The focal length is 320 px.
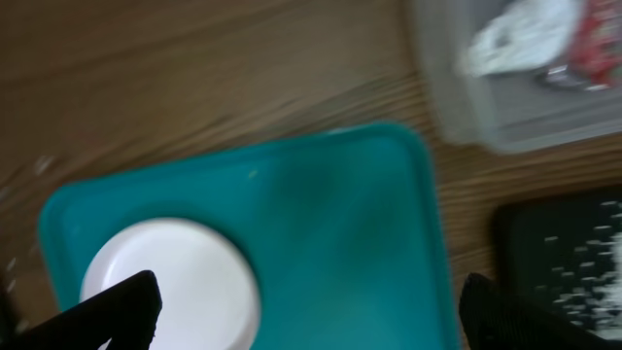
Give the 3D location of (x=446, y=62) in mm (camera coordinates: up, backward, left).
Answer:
(113, -320, -141)

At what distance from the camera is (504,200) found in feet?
1.098

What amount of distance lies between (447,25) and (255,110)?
21.4 centimetres

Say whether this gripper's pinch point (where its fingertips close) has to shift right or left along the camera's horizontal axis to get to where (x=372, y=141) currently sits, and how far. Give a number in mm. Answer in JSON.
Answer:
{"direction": "right", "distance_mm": 67}

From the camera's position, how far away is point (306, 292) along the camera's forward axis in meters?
0.345

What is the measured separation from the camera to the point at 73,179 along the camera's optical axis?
0.341 m

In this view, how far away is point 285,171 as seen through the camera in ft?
1.092

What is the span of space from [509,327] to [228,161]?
292mm

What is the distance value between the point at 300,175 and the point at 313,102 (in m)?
0.077

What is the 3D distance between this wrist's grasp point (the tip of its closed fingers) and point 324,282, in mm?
263

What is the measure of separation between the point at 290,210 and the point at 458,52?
237 mm

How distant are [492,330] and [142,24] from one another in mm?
382

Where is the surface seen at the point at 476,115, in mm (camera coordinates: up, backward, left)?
(60, -324, -174)

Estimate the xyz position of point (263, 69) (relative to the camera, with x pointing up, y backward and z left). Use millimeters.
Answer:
(108, -327, 46)

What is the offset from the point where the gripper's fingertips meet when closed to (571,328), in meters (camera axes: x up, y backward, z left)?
(0.004, 0.033, -0.053)

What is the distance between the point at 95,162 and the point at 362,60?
1.000 ft

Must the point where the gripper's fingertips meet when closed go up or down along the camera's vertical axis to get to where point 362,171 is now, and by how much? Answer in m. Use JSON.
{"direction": "up", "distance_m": 0.037}

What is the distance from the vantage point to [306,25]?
32.2cm

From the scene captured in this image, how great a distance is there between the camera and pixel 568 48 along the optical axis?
28.4 cm

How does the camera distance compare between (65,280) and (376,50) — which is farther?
(65,280)

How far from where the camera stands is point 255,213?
1.109ft

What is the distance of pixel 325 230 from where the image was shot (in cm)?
33.8

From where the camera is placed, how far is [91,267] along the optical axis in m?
0.329
